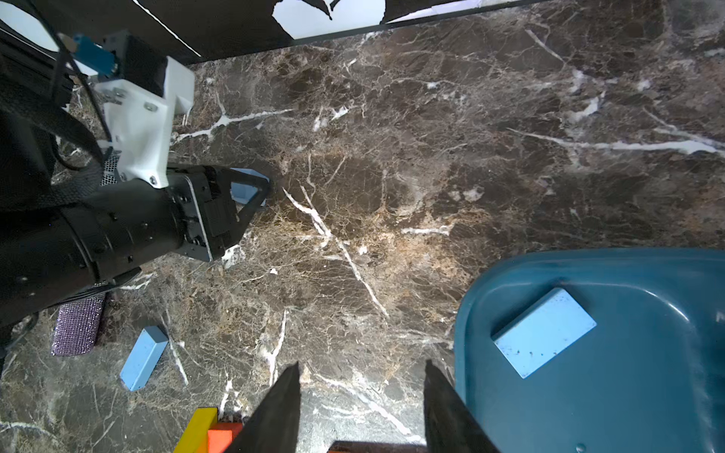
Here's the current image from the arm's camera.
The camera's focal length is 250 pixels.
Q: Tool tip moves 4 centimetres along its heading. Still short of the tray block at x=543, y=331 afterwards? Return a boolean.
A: true
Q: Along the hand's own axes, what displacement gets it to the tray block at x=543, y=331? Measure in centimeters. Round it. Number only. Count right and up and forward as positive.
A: (13, -5, 7)
